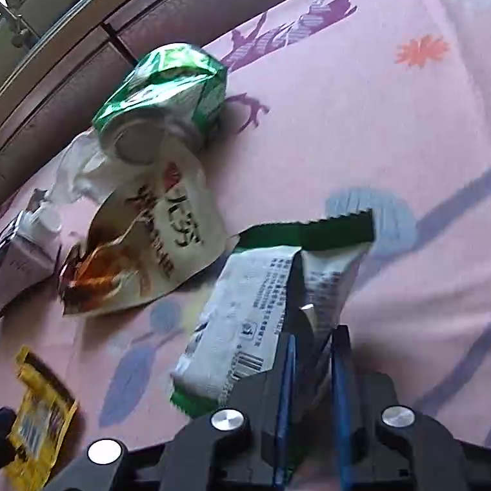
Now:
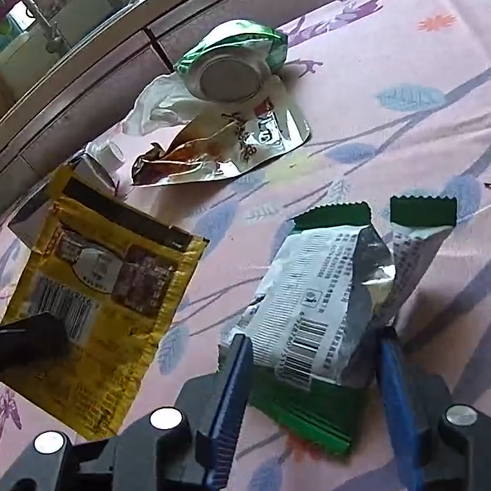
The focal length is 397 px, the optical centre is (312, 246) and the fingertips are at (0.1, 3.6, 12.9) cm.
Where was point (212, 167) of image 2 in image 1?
[131, 284]
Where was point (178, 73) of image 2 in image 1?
[95, 132]
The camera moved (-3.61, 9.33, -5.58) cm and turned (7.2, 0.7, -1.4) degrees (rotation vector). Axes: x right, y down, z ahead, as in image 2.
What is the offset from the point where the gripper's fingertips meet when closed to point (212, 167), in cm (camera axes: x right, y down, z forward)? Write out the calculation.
Same point in image 1: (131, 284)
Lens distortion: large, but it mostly cancels out here
Without the rotation = (131, 284) rotated by (-7.2, -0.7, 1.4) degrees = (120, 331)
Shift in y = 331 - 167 = 164 px
Pixels from centre = 331 - 246 = 85 px
Depth = (focal length * move down - pixels from centre * move ahead) / shift = (397 * 9.33 - 85 * (-5.58)) / 164 = (3704.01 - (-474.3)) / 164 = 4178.31 / 164 = 25.5 cm
Right of the camera: about -6.6 cm
Down from the camera: about -5.3 cm
Offset = (right, down, depth) - fingertips = (-6.6, -5.3, 25.5) - (0.1, 3.6, 12.9) = (-6.7, -8.9, 12.6) cm
Would the fingertips close on that exact spot? no
